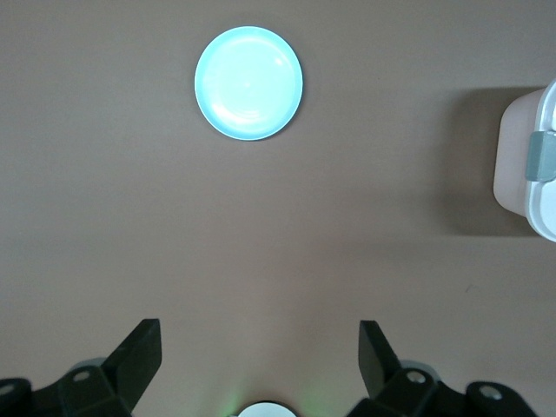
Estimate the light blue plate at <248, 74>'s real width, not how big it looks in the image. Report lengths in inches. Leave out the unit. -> 7.2
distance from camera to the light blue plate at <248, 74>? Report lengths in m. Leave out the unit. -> 0.579
